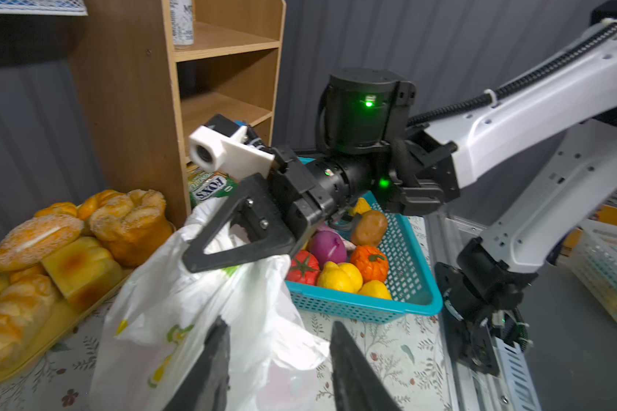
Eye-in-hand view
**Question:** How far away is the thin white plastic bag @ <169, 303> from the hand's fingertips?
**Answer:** 10.2 cm

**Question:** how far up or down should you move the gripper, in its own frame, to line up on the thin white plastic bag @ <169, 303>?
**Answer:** down 4.6 cm

